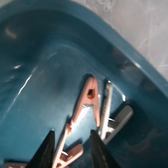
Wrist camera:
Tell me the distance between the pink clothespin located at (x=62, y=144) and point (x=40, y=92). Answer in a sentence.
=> That's roughly 7.6 centimetres.
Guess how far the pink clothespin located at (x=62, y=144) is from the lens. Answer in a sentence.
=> The pink clothespin located at (x=62, y=144) sits about 13.3 centimetres away.
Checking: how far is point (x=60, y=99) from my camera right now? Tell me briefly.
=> Somewhere near 12.3 centimetres.
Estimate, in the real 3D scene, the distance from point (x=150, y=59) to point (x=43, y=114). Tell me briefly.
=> Just about 14.8 centimetres.
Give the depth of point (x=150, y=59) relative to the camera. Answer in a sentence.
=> Its depth is about 11.8 centimetres.
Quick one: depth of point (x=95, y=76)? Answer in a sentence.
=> Its depth is about 11.8 centimetres.
